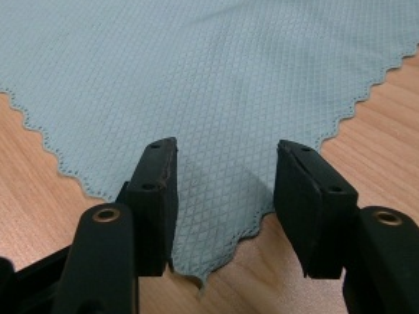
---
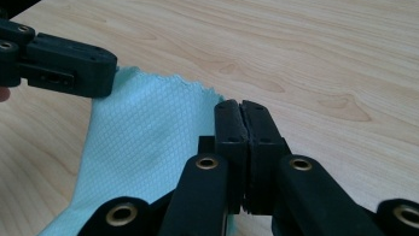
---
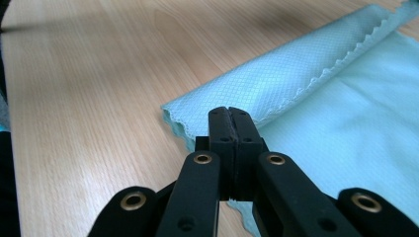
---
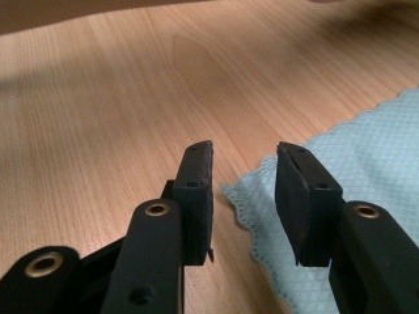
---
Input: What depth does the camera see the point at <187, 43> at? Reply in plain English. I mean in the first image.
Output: The point at <187, 43> appears at a camera distance of 15.0 centimeters.
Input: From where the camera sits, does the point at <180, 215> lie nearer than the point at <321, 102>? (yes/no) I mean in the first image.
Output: yes
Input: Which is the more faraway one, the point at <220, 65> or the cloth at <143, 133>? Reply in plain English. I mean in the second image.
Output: Depth comparison of the point at <220, 65> and the cloth at <143, 133>: the farther is the point at <220, 65>.
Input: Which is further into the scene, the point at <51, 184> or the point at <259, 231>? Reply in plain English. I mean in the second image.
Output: Of the point at <51, 184> and the point at <259, 231>, the one sitting further away is the point at <51, 184>.
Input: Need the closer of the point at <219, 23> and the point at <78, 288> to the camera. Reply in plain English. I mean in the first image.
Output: Of the two, the point at <219, 23> and the point at <78, 288>, the one nearest the camera is the point at <78, 288>.
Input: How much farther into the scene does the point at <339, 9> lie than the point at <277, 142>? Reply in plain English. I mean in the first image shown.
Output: Depth-wise, the point at <339, 9> exceeds the point at <277, 142> by 4.5 centimeters.
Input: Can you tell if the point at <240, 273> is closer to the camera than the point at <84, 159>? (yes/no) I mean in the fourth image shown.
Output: yes
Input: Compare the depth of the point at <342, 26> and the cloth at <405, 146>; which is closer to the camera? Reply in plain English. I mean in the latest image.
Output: In the comparison between the point at <342, 26> and the cloth at <405, 146>, the closer to the camera is the cloth at <405, 146>.
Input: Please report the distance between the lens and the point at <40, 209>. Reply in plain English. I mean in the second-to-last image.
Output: From where the picture was taken, the point at <40, 209> is about 11.3 centimeters away.
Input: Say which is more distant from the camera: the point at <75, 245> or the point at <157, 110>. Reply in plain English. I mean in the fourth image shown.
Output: When the point at <75, 245> and the point at <157, 110> are compared by camera distance, the farther is the point at <157, 110>.
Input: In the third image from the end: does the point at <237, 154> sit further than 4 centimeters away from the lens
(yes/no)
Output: yes
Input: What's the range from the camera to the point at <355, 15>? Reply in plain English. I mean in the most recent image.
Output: Looking through the camera, the point at <355, 15> is about 17.9 centimeters away.
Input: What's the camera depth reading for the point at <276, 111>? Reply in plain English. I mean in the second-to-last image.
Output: The depth at the point at <276, 111> is 13.7 centimeters.
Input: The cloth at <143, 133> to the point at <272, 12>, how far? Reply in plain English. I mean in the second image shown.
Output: As the crow flies, the cloth at <143, 133> to the point at <272, 12> is 21.4 centimeters.
